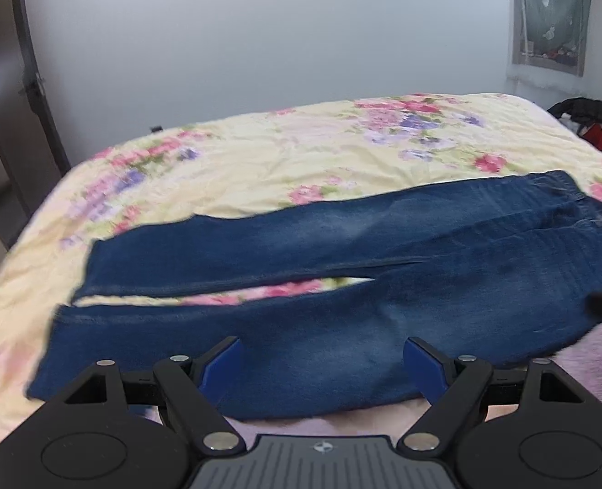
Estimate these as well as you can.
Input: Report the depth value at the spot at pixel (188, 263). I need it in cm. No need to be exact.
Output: Approximately 51cm
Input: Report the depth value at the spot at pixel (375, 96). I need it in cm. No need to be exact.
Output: Approximately 204cm
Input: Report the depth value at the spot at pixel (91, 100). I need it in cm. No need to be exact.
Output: Approximately 193cm
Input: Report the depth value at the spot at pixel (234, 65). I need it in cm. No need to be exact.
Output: Approximately 189cm
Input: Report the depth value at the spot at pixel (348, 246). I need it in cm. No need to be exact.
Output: Approximately 50cm
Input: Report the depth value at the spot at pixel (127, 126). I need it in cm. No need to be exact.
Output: Approximately 209cm
